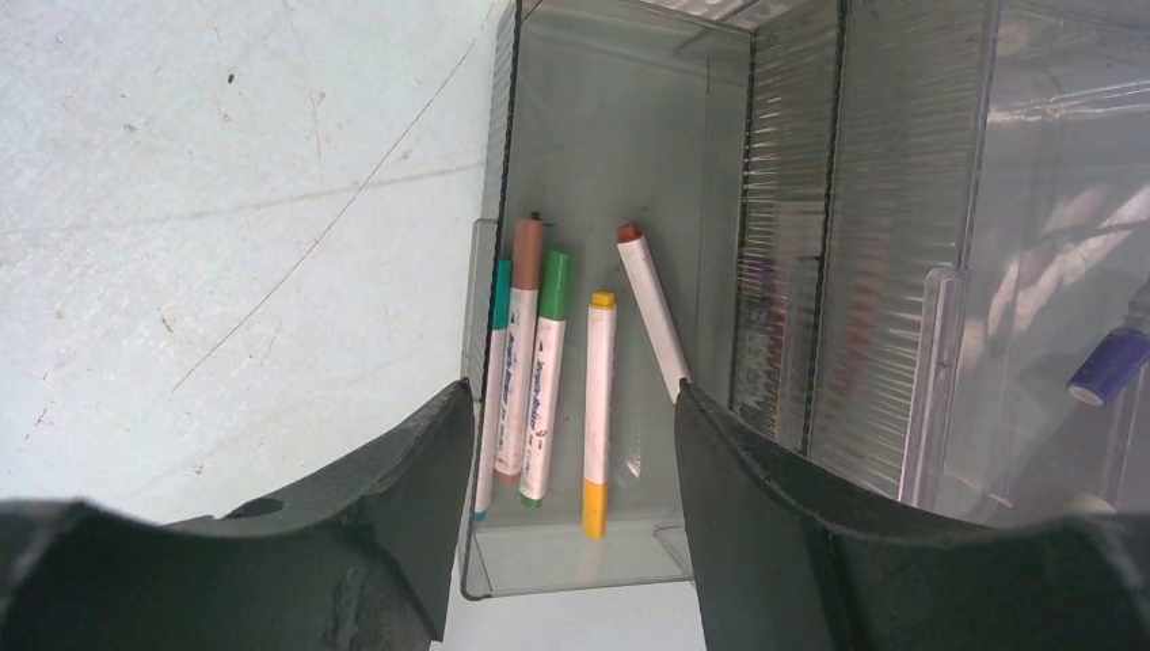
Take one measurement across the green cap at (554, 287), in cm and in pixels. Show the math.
True span: about 2.9 cm
Opposite edges: (552, 319), (558, 253)
Span in the image = sqrt((558 - 552)^2 + (319 - 253)^2) = 66 px
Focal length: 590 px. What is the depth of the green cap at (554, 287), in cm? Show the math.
Distance = focal length * true span / span in the image = 590 * 2.9 / 66 = 25.9 cm
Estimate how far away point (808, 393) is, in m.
0.197
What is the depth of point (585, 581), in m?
0.263
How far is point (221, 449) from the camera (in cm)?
24.8
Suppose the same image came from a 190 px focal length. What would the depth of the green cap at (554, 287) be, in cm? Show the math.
Distance = focal length * true span / span in the image = 190 * 2.9 / 66 = 8.3 cm
